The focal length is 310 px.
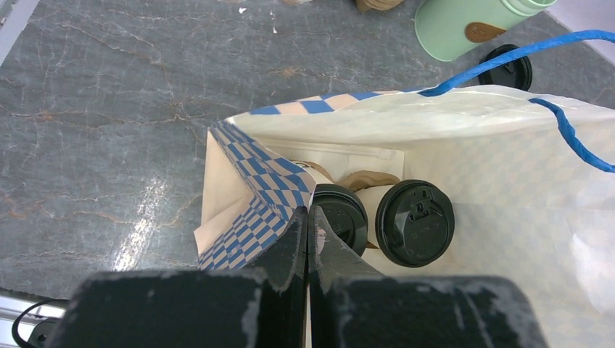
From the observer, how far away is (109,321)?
0.100ft

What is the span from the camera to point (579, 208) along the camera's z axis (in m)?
0.222

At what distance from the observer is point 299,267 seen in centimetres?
8.3

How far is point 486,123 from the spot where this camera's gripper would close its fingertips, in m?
0.178

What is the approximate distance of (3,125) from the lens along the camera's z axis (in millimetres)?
305

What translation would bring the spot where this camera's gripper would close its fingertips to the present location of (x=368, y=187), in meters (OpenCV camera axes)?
(0.071, -0.003, 0.241)

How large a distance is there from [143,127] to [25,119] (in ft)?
0.348

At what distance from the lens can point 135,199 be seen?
0.340m

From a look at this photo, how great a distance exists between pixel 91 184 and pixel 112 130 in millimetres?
62

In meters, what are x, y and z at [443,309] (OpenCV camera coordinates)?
(0.013, 0.014, 0.031)

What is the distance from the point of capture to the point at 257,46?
1.321ft

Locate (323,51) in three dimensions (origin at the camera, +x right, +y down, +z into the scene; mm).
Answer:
(15, -173, 435)

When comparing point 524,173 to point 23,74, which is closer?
point 524,173

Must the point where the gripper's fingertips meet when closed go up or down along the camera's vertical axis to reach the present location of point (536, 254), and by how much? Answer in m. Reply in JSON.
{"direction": "down", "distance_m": 0.045}

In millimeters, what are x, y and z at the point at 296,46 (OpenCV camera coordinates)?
(-22, -173, 422)

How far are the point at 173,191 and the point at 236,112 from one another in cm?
11.9

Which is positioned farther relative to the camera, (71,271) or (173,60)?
(173,60)

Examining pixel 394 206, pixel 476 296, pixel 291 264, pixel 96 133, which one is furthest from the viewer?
pixel 96 133

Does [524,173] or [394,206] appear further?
[394,206]

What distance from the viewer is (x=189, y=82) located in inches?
14.57

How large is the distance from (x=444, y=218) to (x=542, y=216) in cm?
8.8

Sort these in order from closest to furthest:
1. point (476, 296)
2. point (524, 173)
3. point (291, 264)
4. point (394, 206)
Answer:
point (476, 296), point (291, 264), point (524, 173), point (394, 206)

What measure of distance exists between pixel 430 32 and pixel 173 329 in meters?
0.536

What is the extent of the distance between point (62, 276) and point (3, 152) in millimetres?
134

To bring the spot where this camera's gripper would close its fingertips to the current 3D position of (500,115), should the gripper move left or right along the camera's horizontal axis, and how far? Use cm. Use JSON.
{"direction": "right", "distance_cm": 14.2}

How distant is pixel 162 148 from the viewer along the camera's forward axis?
0.354 metres

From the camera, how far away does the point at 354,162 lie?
421mm
